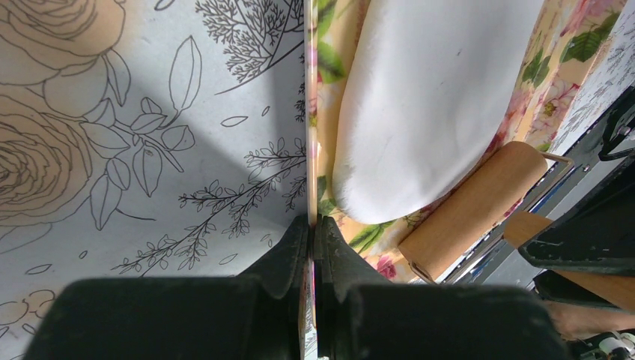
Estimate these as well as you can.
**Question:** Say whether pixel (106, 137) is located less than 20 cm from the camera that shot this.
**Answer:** Yes.

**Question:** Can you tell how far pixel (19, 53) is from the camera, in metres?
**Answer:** Roughly 0.068 m.

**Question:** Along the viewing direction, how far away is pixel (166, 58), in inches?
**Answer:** It's about 3.3 in away.

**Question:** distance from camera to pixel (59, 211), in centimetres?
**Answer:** 8.9 cm from the camera.

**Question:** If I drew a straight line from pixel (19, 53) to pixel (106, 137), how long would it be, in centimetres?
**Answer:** Approximately 2.4 cm.

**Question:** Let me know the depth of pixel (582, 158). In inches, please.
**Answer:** 14.9 in from the camera.

